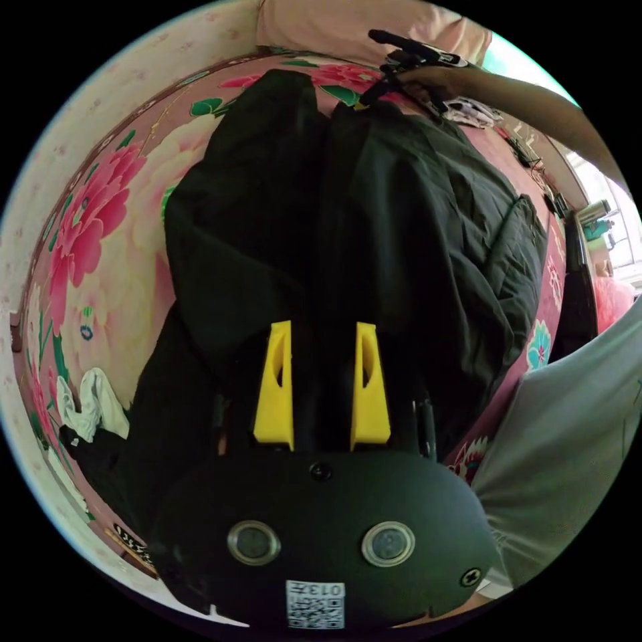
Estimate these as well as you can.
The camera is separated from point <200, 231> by 6.2 inches.
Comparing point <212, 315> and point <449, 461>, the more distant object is point <449, 461>.
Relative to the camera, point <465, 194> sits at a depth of 8.6 inches.
